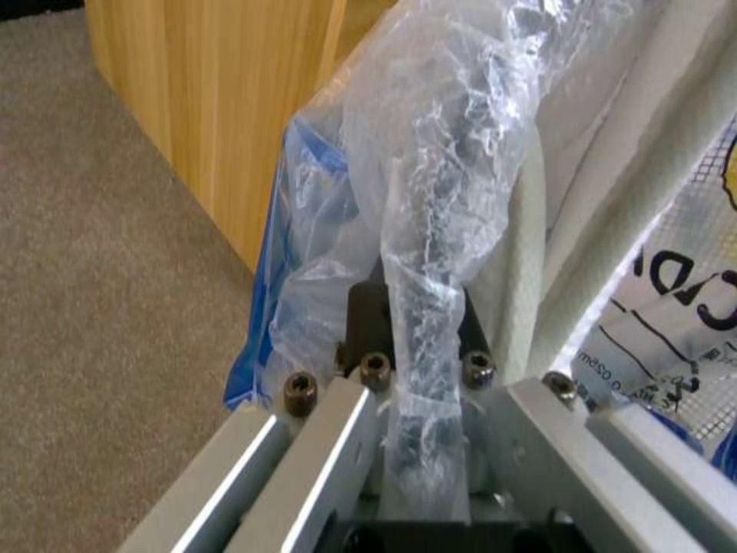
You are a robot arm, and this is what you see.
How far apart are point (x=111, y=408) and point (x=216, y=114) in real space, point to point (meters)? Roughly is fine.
Around 0.25 m.

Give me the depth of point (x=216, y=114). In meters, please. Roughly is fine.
Point (x=216, y=114) sits about 0.42 m away.

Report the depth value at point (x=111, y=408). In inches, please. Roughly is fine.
The depth is 14 in.

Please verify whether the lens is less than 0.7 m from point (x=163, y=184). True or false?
true

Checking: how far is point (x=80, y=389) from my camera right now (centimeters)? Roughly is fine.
36 cm, roughly.

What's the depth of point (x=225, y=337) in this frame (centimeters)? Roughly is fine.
43 cm.

